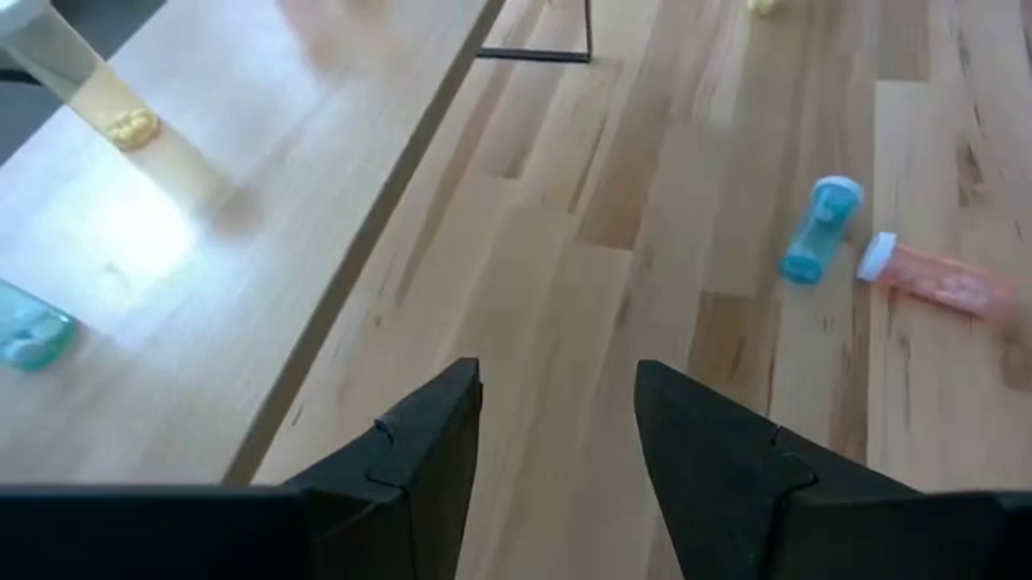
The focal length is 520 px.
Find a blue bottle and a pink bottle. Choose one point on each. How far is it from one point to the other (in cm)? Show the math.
Blue bottle: pixel (836, 198), depth ≈ 29.6 cm
Pink bottle: pixel (944, 281), depth ≈ 27.0 cm
Difference in the image plane ≈ 6.3 cm
Depth difference = 29.6 − 27.0 = 2.6 cm
Straight-line distance = √(difference in the image plane² + depth difference²) = √(6.3² + 2.6²) = 6.8 cm
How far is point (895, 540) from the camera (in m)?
0.04
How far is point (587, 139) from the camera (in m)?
0.38
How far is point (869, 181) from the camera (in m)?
0.32
